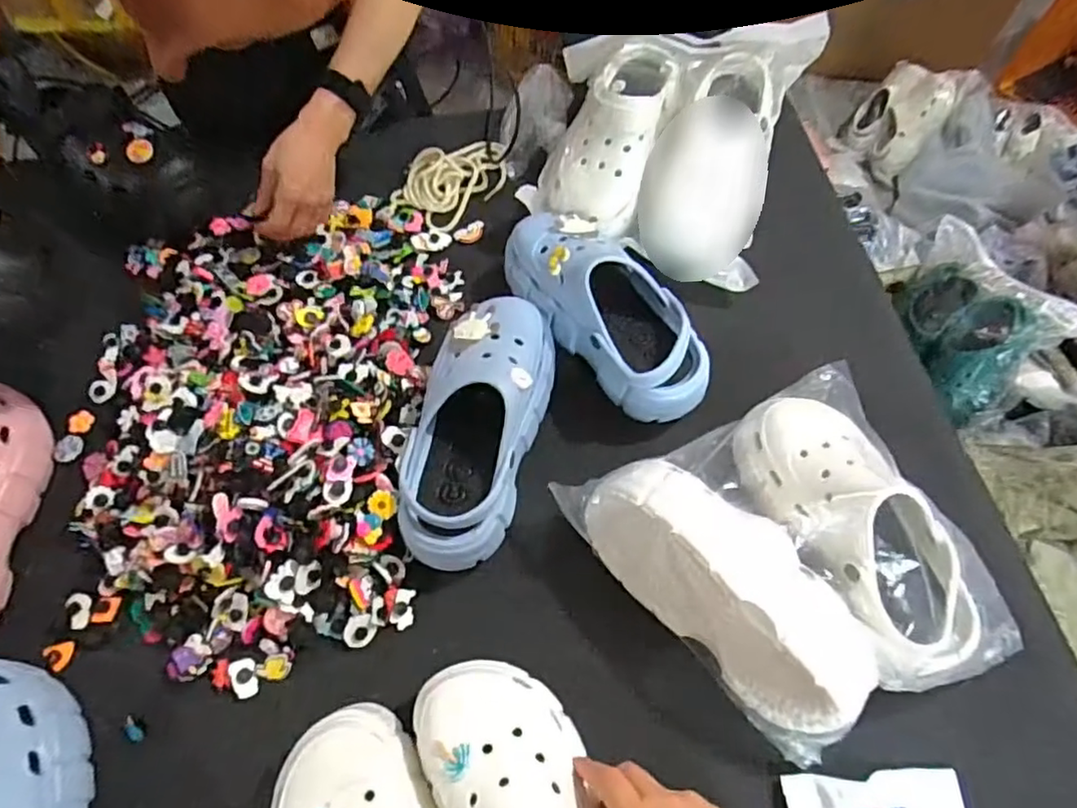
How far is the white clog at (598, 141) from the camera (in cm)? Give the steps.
Endpoints: (637, 44), (579, 218)
Physical size ≈ 21.0 cm
Size in pixels = √((637 − 579)² + (218 − 44)²) = 183 px
Focal length ≈ 630 px
Depth = focal length × physical size ÷ size in pixels = 630 × 21.0 ÷ 183 = 72.3 cm
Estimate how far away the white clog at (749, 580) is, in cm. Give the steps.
Endpoints: (611, 472), (860, 716)
Physical size ≈ 28.5 cm
Size in pixels = √((860 − 611)² + (716 − 472)²) = 349 px
Depth = focal length × physical size ÷ size in pixels = 630 × 28.5 ÷ 349 = 51.4 cm
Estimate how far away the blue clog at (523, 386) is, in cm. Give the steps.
Endpoints: (517, 298), (430, 568)
Physical size ≈ 25.9 cm
Size in pixels = √((517 − 430)² + (568 − 298)²) = 284 px
Depth = focal length × physical size ÷ size in pixels = 630 × 25.9 ÷ 284 = 57.5 cm
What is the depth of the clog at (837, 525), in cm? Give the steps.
Endpoints: (769, 399), (956, 666)
Physical size ≈ 27.6 cm
Size in pixels = √((956 − 769)² + (666 − 399)²) = 326 px
Depth = focal length × physical size ÷ size in pixels = 630 × 27.6 ÷ 326 = 53.3 cm
